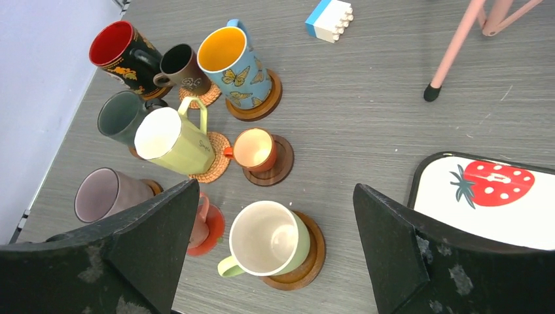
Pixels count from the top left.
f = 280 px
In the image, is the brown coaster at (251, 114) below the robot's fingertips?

no

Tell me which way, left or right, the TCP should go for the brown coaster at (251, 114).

left

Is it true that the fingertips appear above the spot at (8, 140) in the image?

no

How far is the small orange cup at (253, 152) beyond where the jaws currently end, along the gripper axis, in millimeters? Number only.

187

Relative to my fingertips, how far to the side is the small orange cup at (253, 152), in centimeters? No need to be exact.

left 3

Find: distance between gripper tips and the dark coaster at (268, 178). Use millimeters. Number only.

301

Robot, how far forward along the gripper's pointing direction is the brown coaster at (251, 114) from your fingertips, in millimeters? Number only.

295

